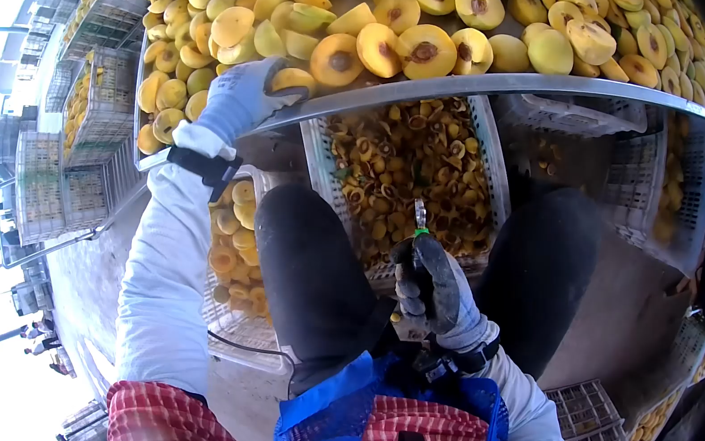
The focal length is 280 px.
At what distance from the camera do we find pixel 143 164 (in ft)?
1.393

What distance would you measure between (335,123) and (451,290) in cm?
44.5

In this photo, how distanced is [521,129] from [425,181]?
0.347 meters

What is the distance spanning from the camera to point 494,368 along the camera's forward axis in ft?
0.835

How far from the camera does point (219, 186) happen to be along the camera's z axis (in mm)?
311

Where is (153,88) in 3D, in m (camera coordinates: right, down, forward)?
(-0.375, -0.255, 0.377)

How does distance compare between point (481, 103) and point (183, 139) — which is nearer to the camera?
point (183, 139)

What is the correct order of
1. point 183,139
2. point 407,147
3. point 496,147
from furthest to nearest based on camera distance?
point 407,147 → point 496,147 → point 183,139

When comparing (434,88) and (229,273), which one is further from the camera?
(229,273)

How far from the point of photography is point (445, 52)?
271 mm

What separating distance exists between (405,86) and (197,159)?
240mm

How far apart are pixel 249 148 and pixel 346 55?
25.18 inches

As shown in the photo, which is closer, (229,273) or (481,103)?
(481,103)

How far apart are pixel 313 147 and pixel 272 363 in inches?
21.49

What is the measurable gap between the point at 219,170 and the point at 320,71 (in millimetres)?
173

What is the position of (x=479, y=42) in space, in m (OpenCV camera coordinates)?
(0.150, -0.201, 0.242)

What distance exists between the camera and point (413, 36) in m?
0.275

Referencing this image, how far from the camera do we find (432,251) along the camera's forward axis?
0.868 ft

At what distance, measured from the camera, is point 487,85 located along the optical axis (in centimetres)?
25.3

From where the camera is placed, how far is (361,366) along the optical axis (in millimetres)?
279

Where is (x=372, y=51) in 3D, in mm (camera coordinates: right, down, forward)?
(27, -201, 284)

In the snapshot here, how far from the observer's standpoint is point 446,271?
0.259 m

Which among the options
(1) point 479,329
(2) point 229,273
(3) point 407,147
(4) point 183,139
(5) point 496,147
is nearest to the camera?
(4) point 183,139
